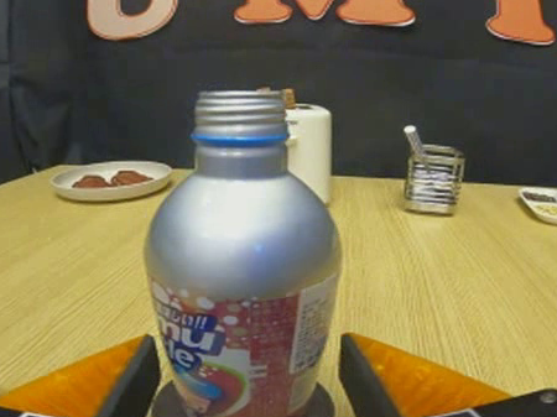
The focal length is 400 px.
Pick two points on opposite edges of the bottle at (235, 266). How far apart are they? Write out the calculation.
Actual span: about 6.3 cm
Endpoints: (146, 266), (339, 266)
Span in the image = 339 - 146 = 193 px
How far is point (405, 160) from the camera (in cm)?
72.7
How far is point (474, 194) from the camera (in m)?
0.582
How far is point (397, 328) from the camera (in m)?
0.260
